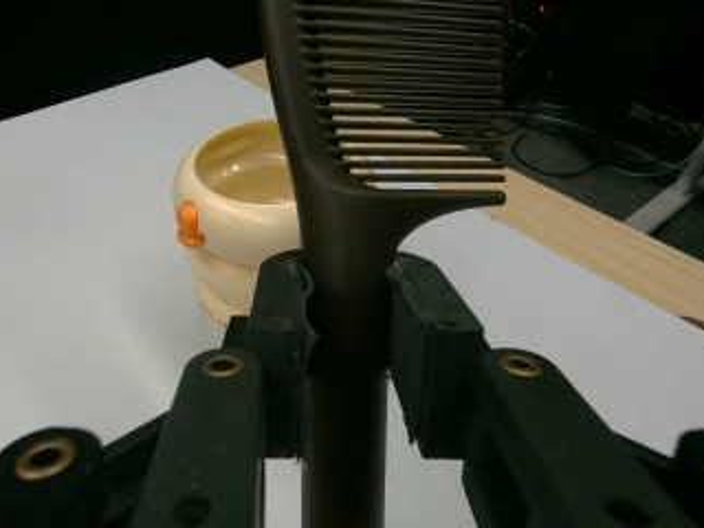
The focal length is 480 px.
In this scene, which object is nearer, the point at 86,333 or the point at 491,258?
the point at 86,333

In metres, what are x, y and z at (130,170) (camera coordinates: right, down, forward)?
(-0.189, -0.080, 0.392)

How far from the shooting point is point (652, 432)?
251 mm

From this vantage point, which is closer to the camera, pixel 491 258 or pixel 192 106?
pixel 491 258

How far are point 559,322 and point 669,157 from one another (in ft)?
5.550

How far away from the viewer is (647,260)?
1.220ft

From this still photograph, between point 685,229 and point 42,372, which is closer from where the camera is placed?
point 42,372

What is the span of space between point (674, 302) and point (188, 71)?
51.4 centimetres

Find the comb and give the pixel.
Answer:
(357, 207)

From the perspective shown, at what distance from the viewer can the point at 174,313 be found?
0.935 ft

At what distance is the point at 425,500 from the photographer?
219 mm

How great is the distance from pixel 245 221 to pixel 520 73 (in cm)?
189.1

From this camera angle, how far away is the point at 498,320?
0.295 meters

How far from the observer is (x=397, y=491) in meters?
0.220

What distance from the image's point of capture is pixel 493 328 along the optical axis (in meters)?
0.290

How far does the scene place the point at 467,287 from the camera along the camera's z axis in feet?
1.029

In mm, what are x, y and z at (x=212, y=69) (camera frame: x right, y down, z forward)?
(-164, -228, 544)

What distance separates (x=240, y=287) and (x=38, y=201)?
0.242 m
